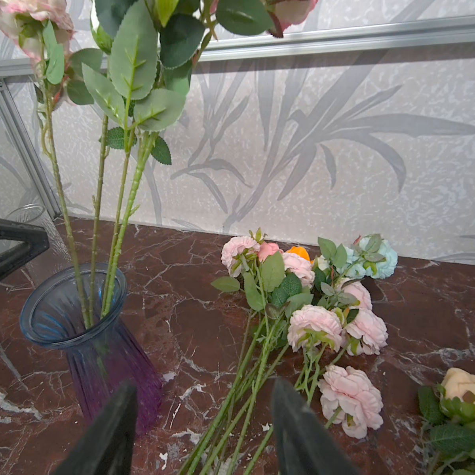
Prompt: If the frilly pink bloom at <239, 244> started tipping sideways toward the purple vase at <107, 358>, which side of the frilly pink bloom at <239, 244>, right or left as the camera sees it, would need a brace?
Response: left

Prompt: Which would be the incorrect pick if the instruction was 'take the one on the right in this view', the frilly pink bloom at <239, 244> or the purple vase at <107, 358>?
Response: the purple vase

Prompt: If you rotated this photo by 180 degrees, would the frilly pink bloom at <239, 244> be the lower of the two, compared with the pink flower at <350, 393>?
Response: yes

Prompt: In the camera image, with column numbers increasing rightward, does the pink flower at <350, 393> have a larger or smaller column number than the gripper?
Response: larger

